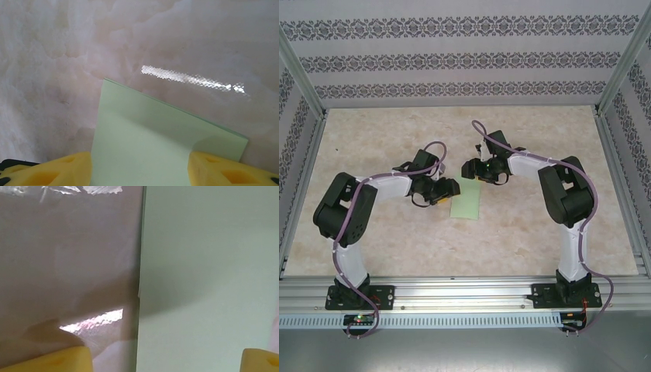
(1) Figure out if the end effector must move up or down in its own image frame to point at the paper at (220, 238).
Solution: Up
(2) Ignoring left-right and up-down, how far ahead of the fingers along the gripper's pointing direction is the paper at (220, 238), in centimeters? Roughly is fine.
Solution: 4 cm
(3) Camera view: the paper at (220, 238) left or right of the gripper?
Solution: Right
